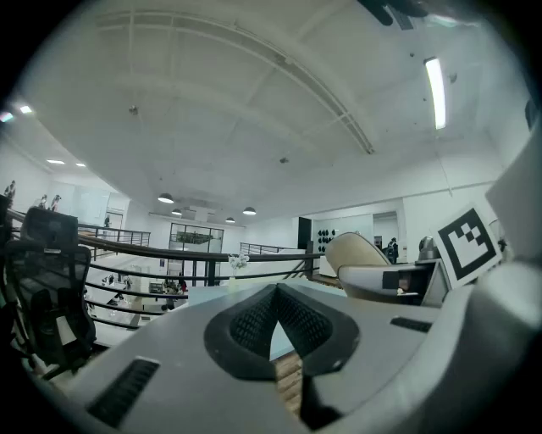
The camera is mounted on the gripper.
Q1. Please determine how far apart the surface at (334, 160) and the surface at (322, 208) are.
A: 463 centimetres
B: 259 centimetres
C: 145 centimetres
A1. C

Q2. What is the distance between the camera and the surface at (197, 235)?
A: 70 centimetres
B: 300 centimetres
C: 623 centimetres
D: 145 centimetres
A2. C

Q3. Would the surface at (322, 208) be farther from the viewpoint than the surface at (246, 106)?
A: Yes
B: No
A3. A

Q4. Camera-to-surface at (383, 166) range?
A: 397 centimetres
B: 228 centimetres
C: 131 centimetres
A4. B

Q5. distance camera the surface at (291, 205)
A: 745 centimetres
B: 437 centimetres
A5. B

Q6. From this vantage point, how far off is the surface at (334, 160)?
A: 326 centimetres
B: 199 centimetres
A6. A

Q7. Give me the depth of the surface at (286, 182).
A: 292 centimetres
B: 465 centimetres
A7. B

